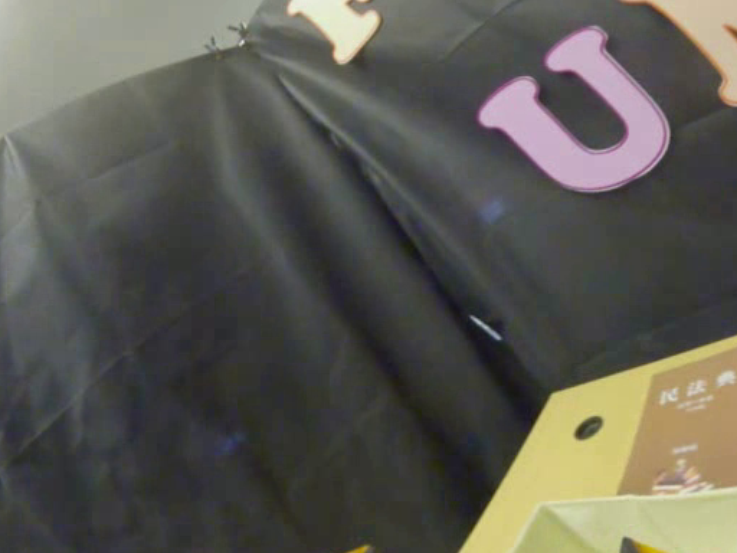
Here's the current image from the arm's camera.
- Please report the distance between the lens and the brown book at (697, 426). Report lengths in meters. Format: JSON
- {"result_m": 0.421}
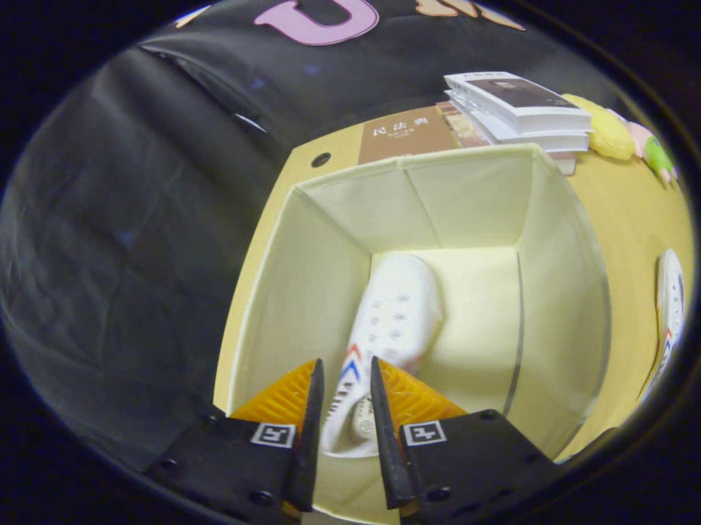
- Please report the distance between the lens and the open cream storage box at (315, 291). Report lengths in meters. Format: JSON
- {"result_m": 0.228}
